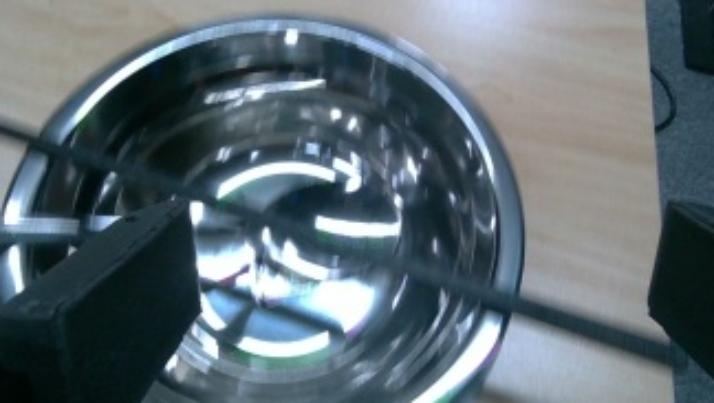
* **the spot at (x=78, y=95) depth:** 14 cm.
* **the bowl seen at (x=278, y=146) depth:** 18 cm.
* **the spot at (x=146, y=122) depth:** 16 cm.
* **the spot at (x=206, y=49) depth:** 16 cm.
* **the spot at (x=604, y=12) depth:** 24 cm.
